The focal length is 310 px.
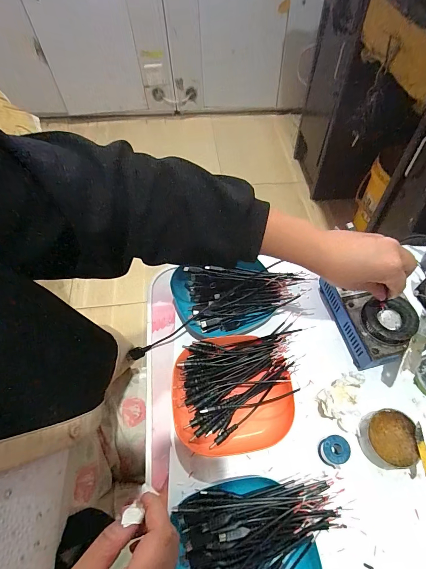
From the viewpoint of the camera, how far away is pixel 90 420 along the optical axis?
0.31 metres

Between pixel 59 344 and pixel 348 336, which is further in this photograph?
pixel 348 336

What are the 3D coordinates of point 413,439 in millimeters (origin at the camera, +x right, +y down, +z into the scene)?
(234, 181, 314)

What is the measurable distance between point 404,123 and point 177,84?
42.52 inches

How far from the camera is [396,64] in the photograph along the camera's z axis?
2.481 feet

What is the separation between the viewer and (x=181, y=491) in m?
0.31

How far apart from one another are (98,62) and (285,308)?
150.8 centimetres

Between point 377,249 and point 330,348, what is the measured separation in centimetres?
16.0

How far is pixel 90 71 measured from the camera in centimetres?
151.4

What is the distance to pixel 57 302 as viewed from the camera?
12.34 inches

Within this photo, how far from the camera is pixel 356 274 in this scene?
1.037ft

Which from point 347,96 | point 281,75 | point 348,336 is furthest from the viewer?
point 281,75

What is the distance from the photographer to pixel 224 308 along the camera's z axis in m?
0.42

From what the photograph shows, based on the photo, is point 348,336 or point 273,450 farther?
point 348,336

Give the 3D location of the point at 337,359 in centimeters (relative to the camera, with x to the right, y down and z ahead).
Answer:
(17.3, 10.6, 39.5)

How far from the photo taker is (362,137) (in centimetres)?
104.7

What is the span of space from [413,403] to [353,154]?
3.443 feet

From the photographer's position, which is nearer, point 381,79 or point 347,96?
point 381,79

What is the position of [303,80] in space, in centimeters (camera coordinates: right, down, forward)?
(51.0, -108.6, 172.7)

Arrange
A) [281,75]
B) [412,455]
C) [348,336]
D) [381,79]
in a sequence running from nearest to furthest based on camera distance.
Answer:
1. [412,455]
2. [348,336]
3. [381,79]
4. [281,75]

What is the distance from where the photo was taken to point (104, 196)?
0.28 metres

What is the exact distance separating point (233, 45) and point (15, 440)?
1856 millimetres

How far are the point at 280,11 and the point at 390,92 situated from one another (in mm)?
1012
